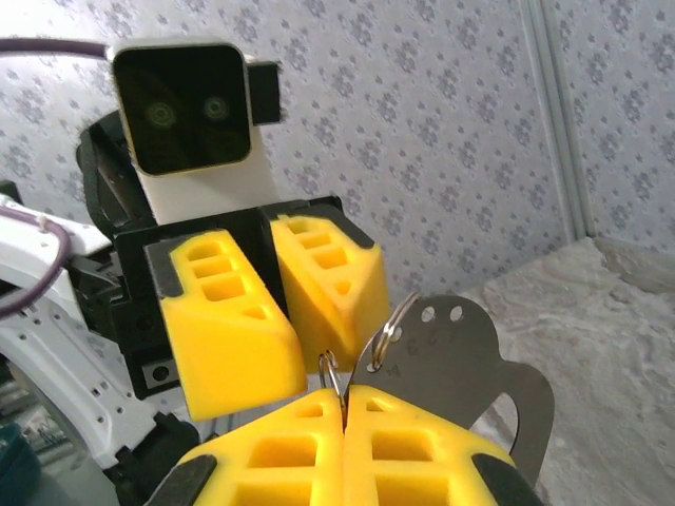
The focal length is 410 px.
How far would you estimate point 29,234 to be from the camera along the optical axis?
1.062 ft

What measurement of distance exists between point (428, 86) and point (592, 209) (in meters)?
0.401

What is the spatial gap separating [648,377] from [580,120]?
48.3 centimetres

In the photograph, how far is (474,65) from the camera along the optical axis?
72.2cm

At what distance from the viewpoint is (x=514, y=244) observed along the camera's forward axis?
0.824 meters

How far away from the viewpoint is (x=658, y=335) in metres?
0.495

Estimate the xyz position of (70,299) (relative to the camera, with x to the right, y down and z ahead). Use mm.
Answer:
(-188, 32, 285)

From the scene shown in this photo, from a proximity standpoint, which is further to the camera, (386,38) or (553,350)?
(386,38)

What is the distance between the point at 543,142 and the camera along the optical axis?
781mm

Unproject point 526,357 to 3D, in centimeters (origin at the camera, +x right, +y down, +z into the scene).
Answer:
(25.0, 13.9, 54.4)

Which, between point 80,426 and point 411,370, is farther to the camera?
point 80,426

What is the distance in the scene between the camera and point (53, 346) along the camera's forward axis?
40.2 centimetres

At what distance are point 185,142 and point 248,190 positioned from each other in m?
0.031

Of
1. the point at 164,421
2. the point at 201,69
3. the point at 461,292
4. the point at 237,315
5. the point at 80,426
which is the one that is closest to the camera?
the point at 237,315

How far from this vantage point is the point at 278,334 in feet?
0.293

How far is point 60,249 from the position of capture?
0.298 m

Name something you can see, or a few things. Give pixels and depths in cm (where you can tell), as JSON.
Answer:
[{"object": "flat metal tag", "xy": [465, 364], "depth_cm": 11.5}, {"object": "keyring", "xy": [330, 369]}]
